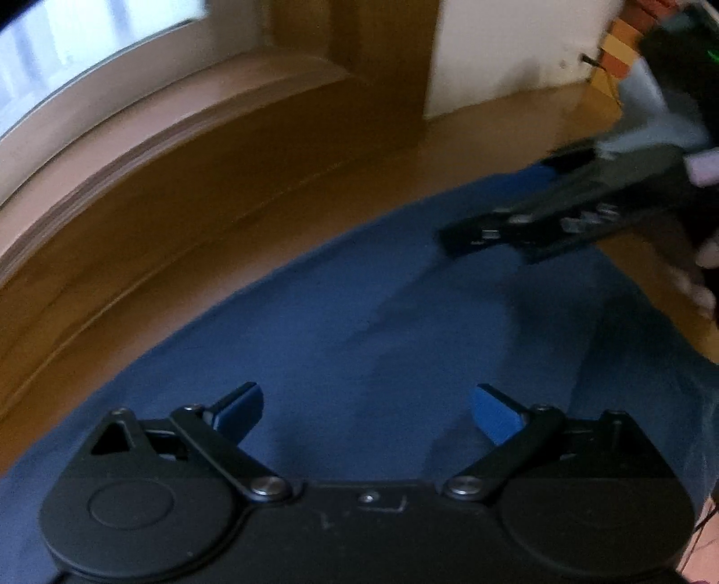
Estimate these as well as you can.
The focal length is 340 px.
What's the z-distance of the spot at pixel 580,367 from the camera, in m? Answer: 0.172 m or so.
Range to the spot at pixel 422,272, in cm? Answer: The camera is 20.5 cm from the spot at pixel 422,272.
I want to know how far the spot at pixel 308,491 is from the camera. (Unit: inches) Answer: Somewhere near 2.3 in.
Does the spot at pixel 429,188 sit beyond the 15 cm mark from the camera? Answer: Yes
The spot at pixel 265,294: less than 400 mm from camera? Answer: Yes
